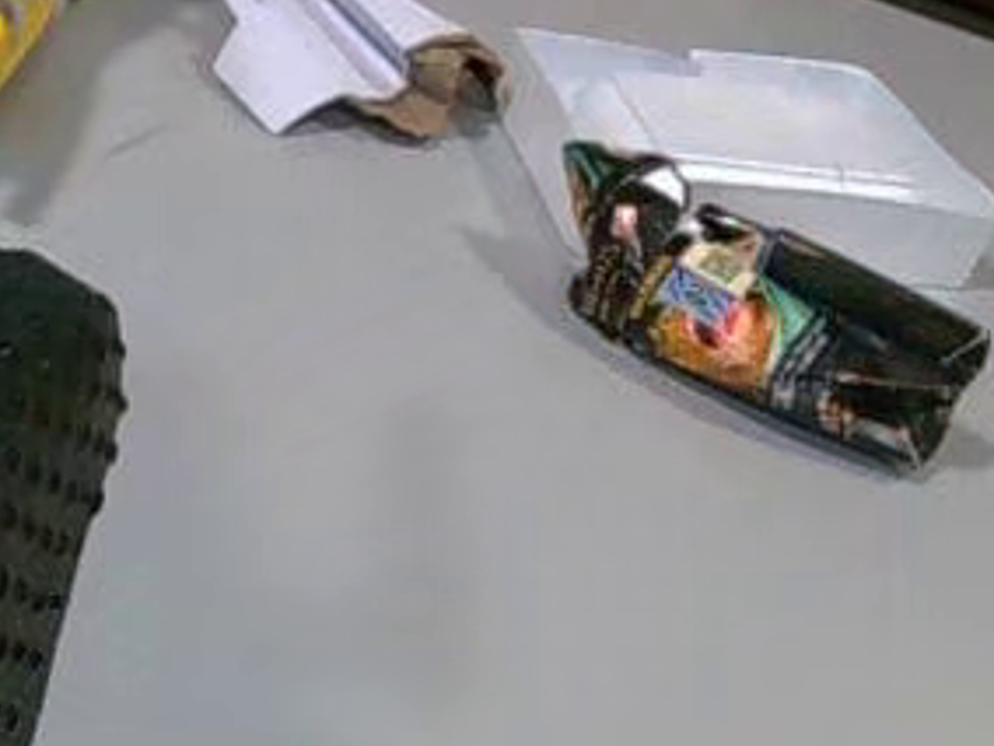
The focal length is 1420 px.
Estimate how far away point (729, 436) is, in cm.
35.5
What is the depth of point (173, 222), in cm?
37.9
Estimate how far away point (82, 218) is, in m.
0.370
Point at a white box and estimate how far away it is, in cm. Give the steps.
Pixel: (796, 141)
Edges: (510, 135), (983, 187)
Size in pixels = sqrt((983 - 510)^2 + (187 - 135)^2) = 476 px
Physical size: about 15.5 cm
Depth = focal length * physical size / size in pixels = 1420 * 15.5 / 476 = 46.2 cm
